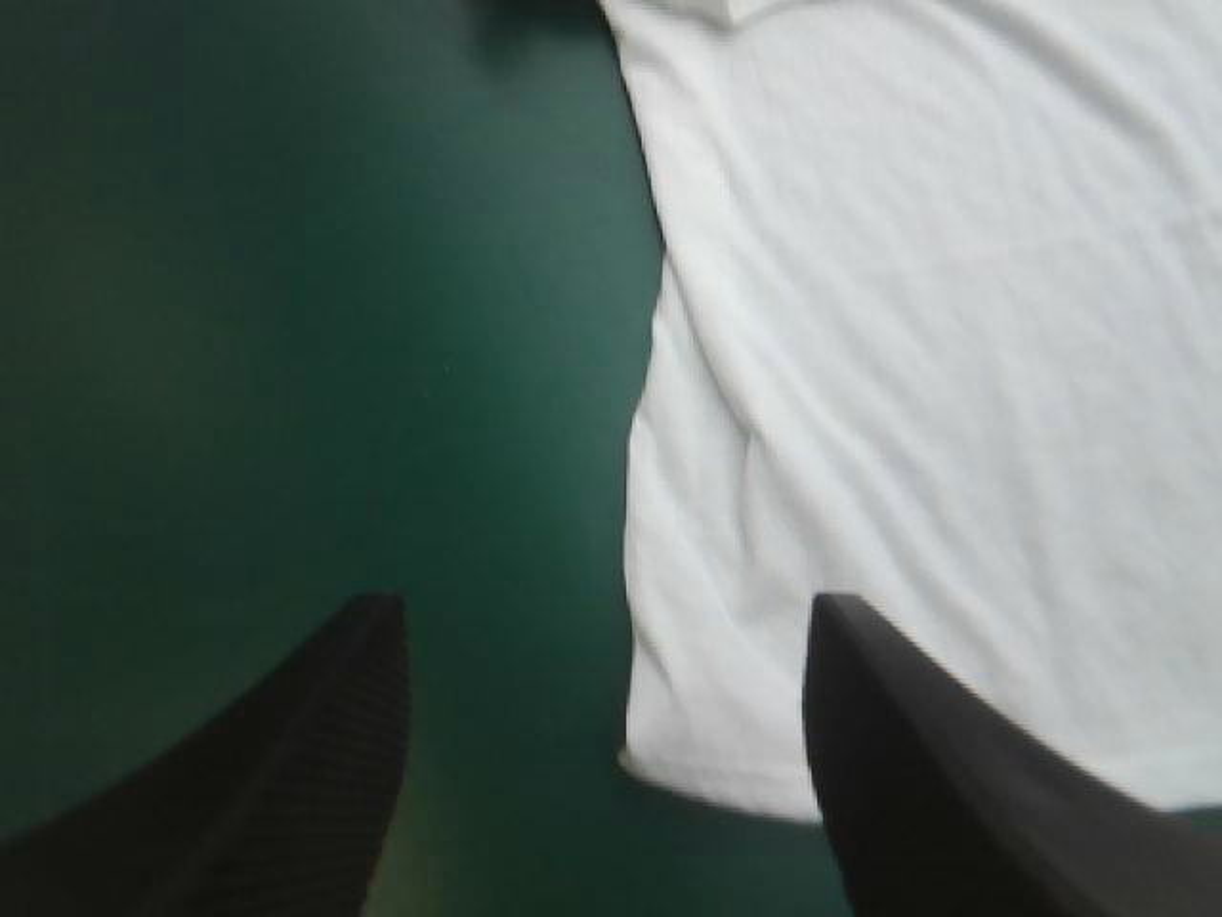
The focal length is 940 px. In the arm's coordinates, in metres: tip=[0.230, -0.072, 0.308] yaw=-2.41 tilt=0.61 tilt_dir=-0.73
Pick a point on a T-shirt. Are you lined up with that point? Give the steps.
T-shirt: pixel (930, 396)
Going straight down, the gripper lands at: (659, 646)
Error right in the image ≈ 0.106 m
Error up in the image ≈ 0.089 m
Image right, in the arm's axes = (cos(yaw), sin(yaw)) = (cos(-2.41), sin(-2.41)) = (-0.744, -0.668)
Image up, in the arm's axes = (-sin(yaw), cos(yaw)) = (0.668, -0.744)
Move = error right * image right + error up * image up = 0.106 * (-0.744, -0.668) + 0.089 * (0.668, -0.744) = (-0.019, -0.137) m
Goal = tip + move = (0.230, -0.072) + (-0.019, -0.137) = (0.211, -0.209) m
Distance to move = sqrt((-0.019)^2 + (-0.137)^2) = 0.138 m
Lined up (within 0.02 m)? 0.138 >= 0.02, so no
